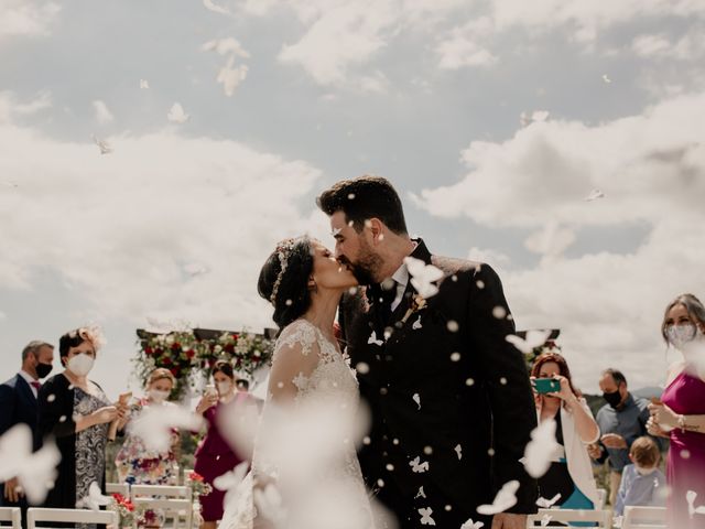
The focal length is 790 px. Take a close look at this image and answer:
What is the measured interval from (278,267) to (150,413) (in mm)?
4817

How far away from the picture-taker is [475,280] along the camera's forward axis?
279 cm

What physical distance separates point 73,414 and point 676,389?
14.2ft

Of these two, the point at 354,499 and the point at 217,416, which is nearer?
the point at 354,499

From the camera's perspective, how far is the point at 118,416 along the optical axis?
19.7 feet

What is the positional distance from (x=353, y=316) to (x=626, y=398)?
5121 mm

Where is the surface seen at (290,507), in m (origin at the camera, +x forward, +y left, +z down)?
(3.01, 0.24, 0.93)

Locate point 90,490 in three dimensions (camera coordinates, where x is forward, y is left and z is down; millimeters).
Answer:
(5371, 1787, 1546)

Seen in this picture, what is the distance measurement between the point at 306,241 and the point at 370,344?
72 centimetres

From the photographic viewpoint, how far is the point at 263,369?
34.5 ft

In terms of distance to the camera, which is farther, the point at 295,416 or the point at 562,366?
the point at 562,366

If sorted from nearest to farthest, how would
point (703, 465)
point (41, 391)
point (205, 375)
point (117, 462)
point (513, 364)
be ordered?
1. point (513, 364)
2. point (703, 465)
3. point (41, 391)
4. point (117, 462)
5. point (205, 375)

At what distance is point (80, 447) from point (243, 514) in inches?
136

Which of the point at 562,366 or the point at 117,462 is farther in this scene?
the point at 117,462

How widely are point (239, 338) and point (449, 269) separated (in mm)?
7846

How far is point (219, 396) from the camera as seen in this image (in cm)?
773

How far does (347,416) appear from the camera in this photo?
10.3 ft

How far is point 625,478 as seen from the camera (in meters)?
6.62

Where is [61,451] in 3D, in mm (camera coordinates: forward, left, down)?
(5938, 2200, 1410)

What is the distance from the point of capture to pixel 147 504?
5.25 m

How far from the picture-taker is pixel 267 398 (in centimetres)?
309

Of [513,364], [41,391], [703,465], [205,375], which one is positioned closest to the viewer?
[513,364]

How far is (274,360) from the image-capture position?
3.13 m
